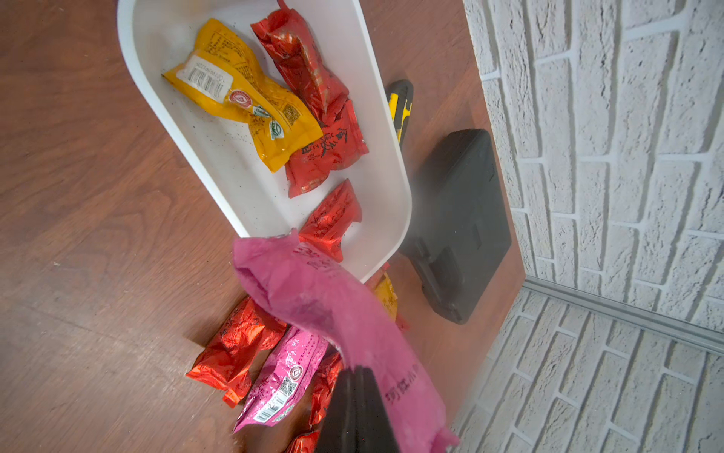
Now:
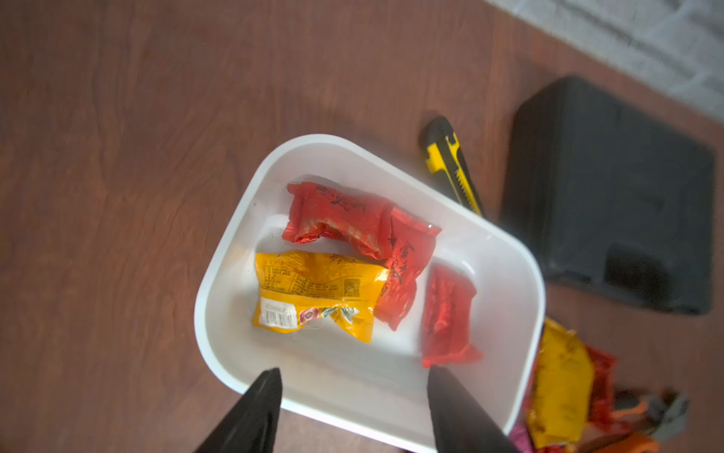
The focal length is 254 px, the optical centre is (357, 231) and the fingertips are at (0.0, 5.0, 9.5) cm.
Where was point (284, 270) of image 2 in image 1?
[237, 49]
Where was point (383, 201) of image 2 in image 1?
[343, 88]
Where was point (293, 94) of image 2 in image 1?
out of view
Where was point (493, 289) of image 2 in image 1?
[373, 223]
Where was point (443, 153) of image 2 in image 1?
[398, 108]
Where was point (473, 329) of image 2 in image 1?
[343, 243]
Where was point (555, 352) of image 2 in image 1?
[383, 296]
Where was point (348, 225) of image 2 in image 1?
[316, 67]
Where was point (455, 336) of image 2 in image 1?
[331, 232]
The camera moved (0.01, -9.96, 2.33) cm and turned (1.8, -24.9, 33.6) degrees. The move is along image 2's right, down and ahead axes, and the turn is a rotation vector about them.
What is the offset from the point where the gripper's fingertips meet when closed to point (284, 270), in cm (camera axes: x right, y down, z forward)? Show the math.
Same point in image 1: (237, 49)
Lens distortion: small, but non-square pixels can throw off triangulation
Depth ≈ 19.4 cm
Right of the camera ≈ -5.5 cm
Down from the camera ≈ 2.7 cm
From the fingertips = (right, down, depth) - fingertips = (-5.5, 2.7, 19.4) - (0.0, 5.0, 9.5) = (-5.5, -2.3, 9.9) cm
Between the fingers? no
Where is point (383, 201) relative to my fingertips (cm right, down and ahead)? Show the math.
Same point in image 1: (343, 88)
Lens distortion: small
With the camera's turn undone = (343, 88) rotated by (-1.8, 24.9, -33.6) degrees = (374, 98)
Shift in y = 98 - 201 = -103 px
Pixels from centre = 98 - 231 = -133 px
Depth = (focal length * move down - pixels from centre * move ahead) / shift = (254 * (-9.96) - (-133) * 2.33) / (-103) = (-2529.84 - (-309.89)) / (-103) = -2219.95 / (-103) = 21.6 cm
Right of the camera = (x - centre x) * depth / focal length = (383 - 357) * 21.6 / 254 = 2.2 cm
Down from the camera = (y - centre y) * depth / focal length = (201 - 231) * 21.6 / 254 = -2.6 cm
From the fingertips = (right, down, depth) - fingertips = (2.2, -2.6, 21.6) - (0.0, 5.0, 9.5) = (2.2, -7.6, 12.1) cm
Between the fingers? no
